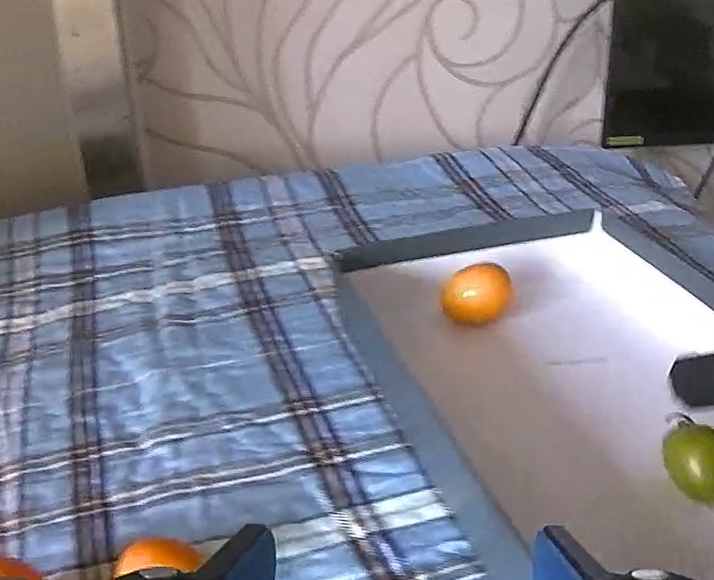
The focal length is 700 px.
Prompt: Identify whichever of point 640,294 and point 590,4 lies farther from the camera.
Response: point 590,4

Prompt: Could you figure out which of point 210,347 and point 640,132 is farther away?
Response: point 640,132

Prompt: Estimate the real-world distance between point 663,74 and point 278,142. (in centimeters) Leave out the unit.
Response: 40

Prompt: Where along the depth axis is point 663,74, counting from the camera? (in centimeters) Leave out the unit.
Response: 65

